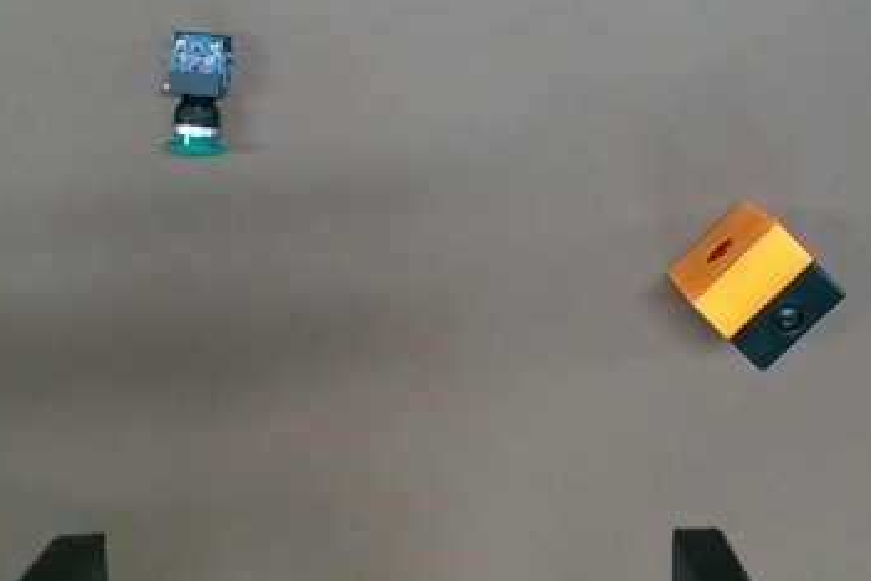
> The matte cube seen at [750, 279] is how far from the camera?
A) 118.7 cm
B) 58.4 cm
B)
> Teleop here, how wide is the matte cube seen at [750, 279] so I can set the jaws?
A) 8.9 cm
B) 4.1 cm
A)
